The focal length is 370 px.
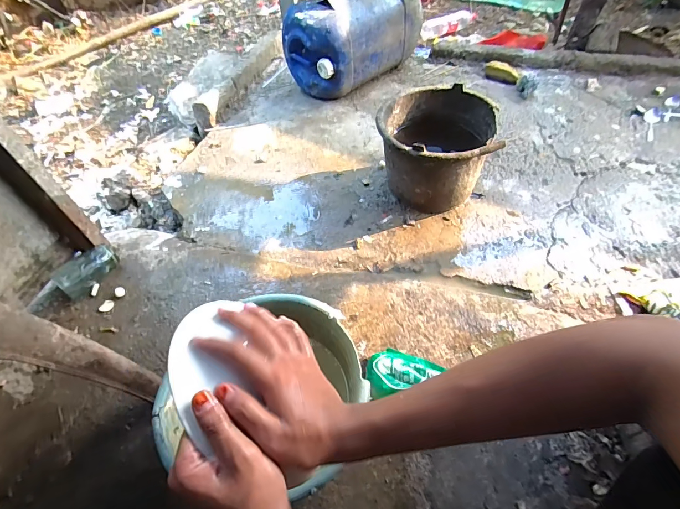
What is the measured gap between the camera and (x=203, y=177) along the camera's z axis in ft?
3.850

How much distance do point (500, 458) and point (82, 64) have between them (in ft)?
9.517

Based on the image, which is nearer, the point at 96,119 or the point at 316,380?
the point at 316,380

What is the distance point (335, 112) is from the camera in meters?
1.364

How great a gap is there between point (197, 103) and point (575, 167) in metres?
1.282

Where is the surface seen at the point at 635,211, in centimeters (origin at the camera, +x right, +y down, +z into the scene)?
(77.5, -11.4, 95.8)

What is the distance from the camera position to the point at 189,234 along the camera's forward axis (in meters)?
1.007

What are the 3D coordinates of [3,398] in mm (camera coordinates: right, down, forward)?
(-647, 276, 702)

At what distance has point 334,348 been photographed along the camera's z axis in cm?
59.9

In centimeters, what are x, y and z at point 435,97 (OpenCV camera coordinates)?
(26.7, -43.9, 102.2)

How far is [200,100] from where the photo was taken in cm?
135.5

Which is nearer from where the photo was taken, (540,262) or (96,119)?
(540,262)

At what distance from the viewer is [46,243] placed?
86.1cm

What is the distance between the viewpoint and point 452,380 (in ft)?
0.943

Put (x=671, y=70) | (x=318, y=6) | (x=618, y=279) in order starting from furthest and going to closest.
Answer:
(x=671, y=70) → (x=318, y=6) → (x=618, y=279)

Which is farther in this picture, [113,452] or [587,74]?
[587,74]

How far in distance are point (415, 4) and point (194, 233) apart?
3.851ft

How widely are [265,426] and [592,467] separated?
527mm

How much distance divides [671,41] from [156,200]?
245.1 cm

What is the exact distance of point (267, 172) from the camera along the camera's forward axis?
45.80 inches

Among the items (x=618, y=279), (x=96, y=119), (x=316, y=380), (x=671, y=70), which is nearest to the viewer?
(x=316, y=380)

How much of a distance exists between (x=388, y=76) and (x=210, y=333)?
1469 mm

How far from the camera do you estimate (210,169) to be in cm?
119.6
